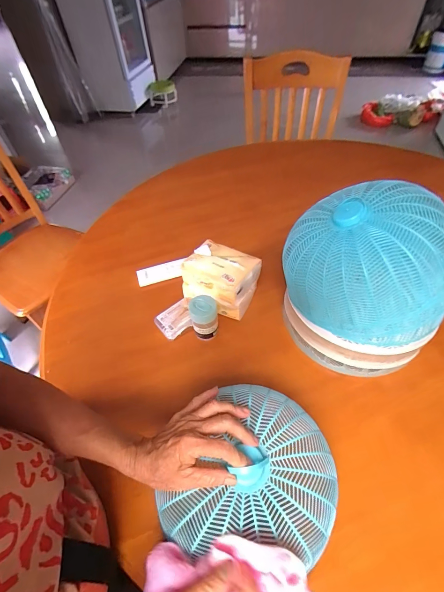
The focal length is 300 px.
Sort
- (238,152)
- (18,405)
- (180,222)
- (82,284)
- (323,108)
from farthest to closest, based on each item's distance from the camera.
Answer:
(323,108) > (238,152) > (180,222) > (82,284) > (18,405)

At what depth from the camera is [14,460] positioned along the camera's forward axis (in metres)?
0.250

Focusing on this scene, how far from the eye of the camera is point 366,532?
0.366 metres

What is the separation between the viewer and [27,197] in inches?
51.78

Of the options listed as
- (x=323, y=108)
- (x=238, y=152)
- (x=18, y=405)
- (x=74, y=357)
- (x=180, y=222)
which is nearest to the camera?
(x=18, y=405)

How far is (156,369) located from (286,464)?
28.0 centimetres

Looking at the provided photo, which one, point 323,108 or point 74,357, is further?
point 323,108

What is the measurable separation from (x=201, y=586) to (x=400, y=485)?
289 mm

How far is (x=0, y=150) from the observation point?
48.25 inches

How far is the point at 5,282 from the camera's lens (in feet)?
3.774

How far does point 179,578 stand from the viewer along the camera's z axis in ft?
0.917

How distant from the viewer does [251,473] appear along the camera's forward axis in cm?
31.5

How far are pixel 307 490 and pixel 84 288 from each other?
22.89 inches

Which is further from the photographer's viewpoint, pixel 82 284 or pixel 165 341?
pixel 82 284

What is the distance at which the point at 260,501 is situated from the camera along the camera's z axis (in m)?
0.316

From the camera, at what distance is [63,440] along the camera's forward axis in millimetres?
317

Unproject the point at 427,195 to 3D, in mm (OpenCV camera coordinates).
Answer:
(265, -129, 389)

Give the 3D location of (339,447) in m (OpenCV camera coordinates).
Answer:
(0.170, 0.222, 0.428)

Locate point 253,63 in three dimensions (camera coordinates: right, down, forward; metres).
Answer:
(0.119, -0.893, 1.180)

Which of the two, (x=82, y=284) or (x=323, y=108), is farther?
(x=323, y=108)

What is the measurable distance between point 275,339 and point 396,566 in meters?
0.325

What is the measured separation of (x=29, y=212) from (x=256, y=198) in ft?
3.326

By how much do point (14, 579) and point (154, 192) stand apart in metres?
0.839
